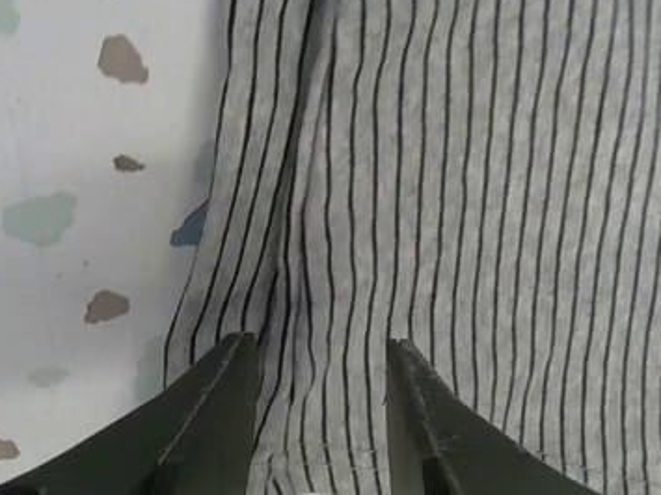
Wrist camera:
Which one is farther, camera-wise: the spot at pixel (101, 441) or the spot at pixel (252, 140)?
the spot at pixel (252, 140)
how far away is the spot at pixel (377, 389) from the camera in this shot
Measure in centimetres. A rough figure will do.
approx. 19 cm
Estimate depth: the spot at pixel (607, 93). Measure in centimetres. A rough figure will do.
approx. 18 cm
